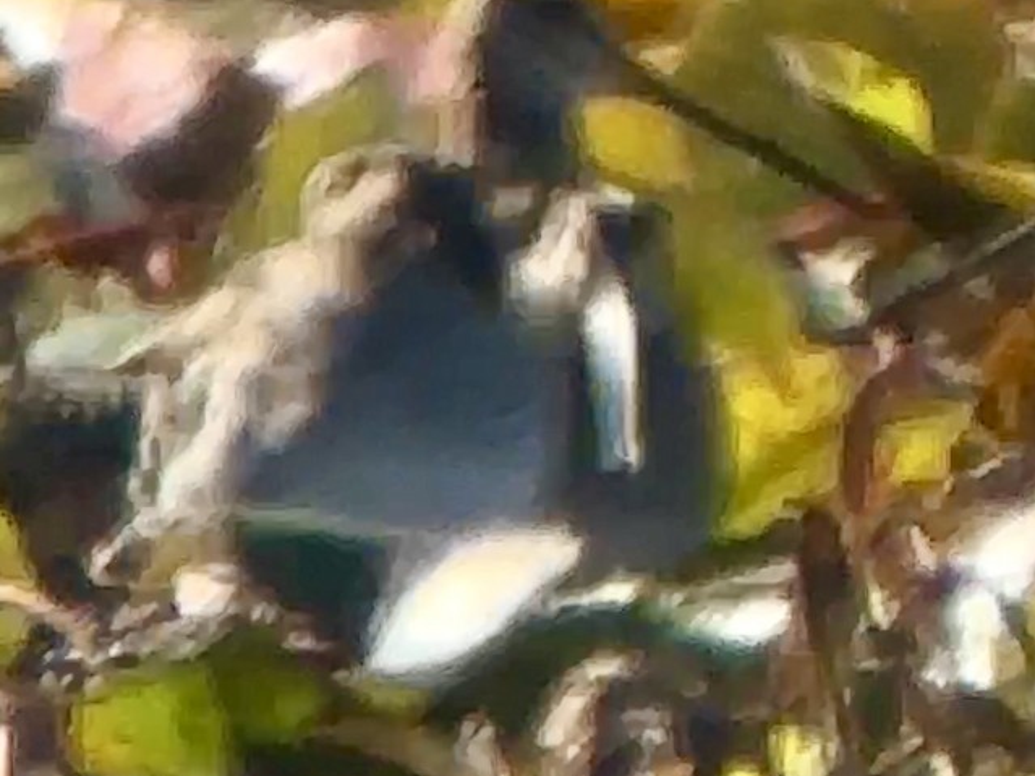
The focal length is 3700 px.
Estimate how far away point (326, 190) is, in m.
0.792
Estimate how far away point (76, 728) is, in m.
0.795
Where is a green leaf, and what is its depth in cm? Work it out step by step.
Location: (856, 17)
Endpoints: (689, 41), (1000, 29)
Size in pixels = √((1000 - 689)² + (41 - 29)²) = 311 px
Physical size ≈ 7.0 cm
Depth = focal length × physical size / size in pixels = 3700 × 7.0 / 311 = 83.3 cm
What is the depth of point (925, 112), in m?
0.828
